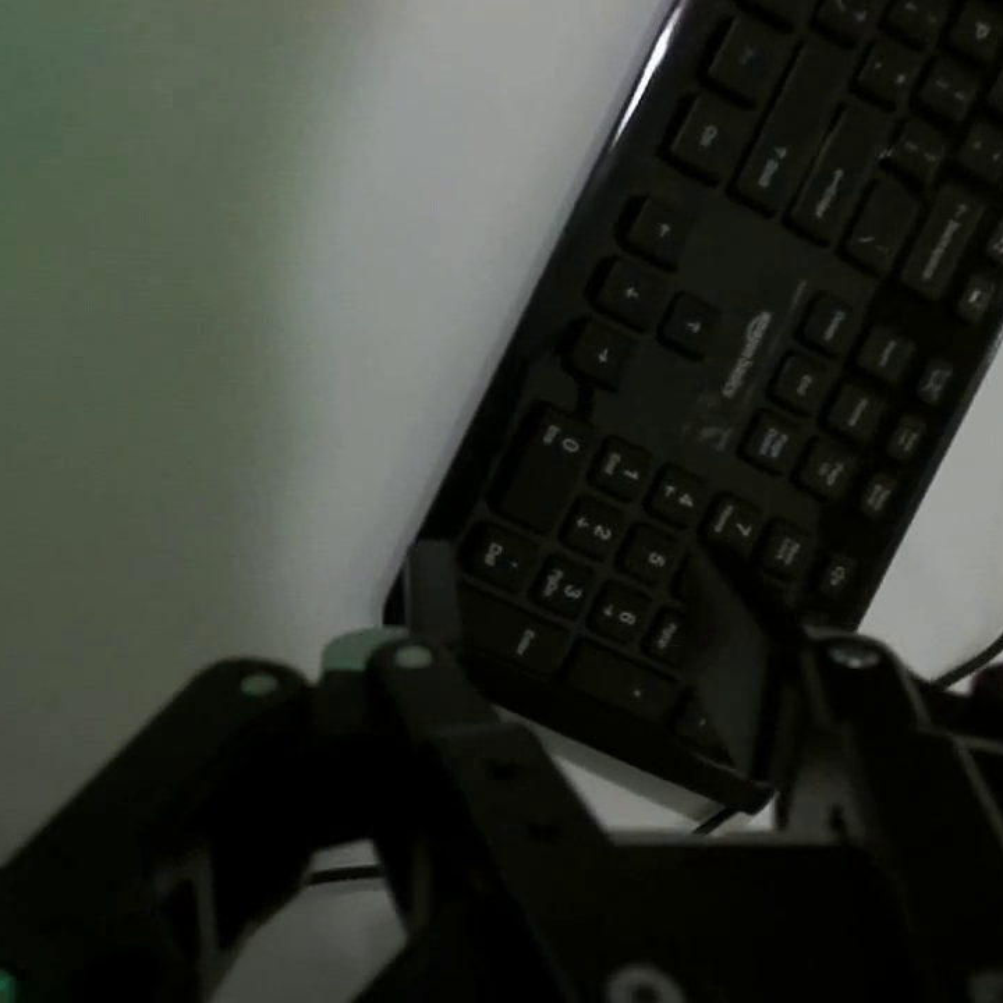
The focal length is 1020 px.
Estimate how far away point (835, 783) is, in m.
0.101
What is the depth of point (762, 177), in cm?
28.9
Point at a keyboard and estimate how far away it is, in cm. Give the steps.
Position in the image: (847, 162)
Edges: (570, 222), (962, 414)
Size in the image = sqrt((962 - 570)^2 + (414 - 222)^2) = 436 px
Real size: about 13.3 cm
Depth = focal length * real size / size in the image = 1020 * 13.3 / 436 = 31.1 cm
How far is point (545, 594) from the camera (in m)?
0.294
